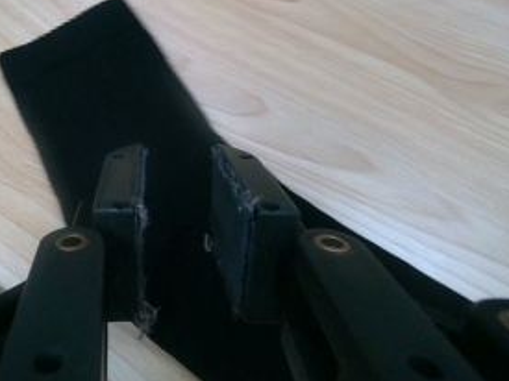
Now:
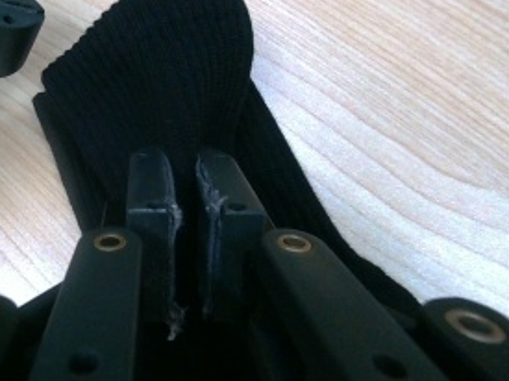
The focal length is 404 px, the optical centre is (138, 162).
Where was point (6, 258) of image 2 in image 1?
out of view
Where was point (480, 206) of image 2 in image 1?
out of view
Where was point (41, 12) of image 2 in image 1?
out of view
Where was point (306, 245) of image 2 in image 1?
on the gripper
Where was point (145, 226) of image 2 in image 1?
on the gripper
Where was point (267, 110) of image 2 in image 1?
out of view
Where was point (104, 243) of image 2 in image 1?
on the gripper
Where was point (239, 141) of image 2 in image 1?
out of view
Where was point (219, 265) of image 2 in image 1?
on the gripper
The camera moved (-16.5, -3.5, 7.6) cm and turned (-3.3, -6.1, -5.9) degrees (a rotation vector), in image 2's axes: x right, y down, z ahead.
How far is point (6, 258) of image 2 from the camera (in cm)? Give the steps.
Match in image 1: out of view, so can't triangulate
Estimated depth ≈ 13.6 cm
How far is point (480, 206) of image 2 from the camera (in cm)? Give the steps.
Match in image 1: out of view, so can't triangulate
Estimated depth ≈ 11.8 cm
